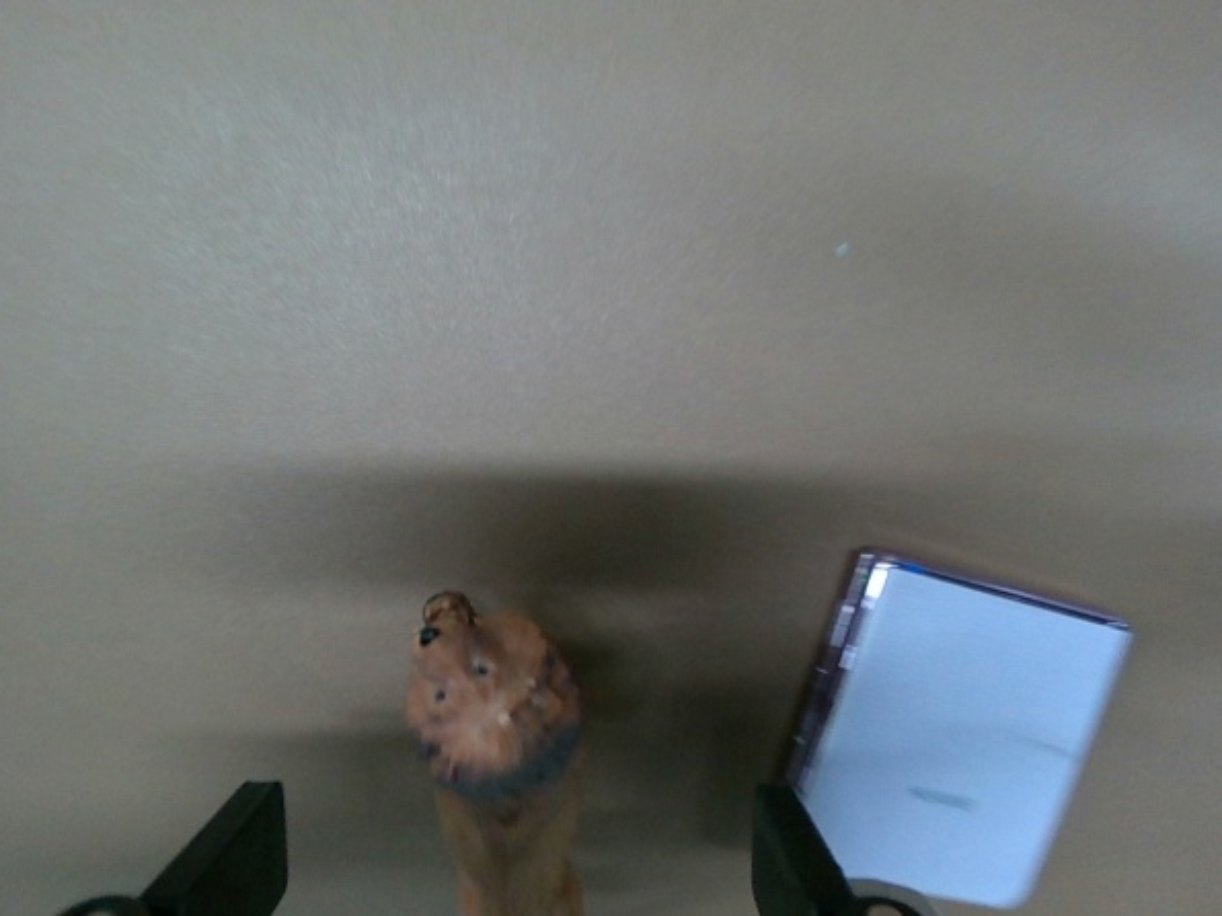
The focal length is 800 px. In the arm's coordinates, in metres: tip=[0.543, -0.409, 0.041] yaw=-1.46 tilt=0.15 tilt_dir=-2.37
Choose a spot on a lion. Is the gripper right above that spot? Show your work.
Lion: pixel (500, 793)
Spot straight below the gripper: (521, 802)
Offset right in the image ≈ -0.004 m
Offset up in the image ≈ 0.013 m
Image right, in the arm's axes = (cos(yaw), sin(yaw)) = (cos(-1.46), sin(-1.46)) = (0.111, -0.994)
Image up, in the arm's axes = (-sin(yaw), cos(yaw)) = (0.994, 0.111)
Move = offset right × image right + offset up × image up = -0.004 × (0.111, -0.994) + 0.013 × (0.994, 0.111) = (0.012, 0.005) m
New position = tip + move = (0.543, -0.409) + (0.012, 0.005) = (0.555, -0.404) m
Distance to move = √(0.012² + 0.005²) = 0.013 m
Lined up (within 0.02 m)? 0.013 < 0.02, so yes
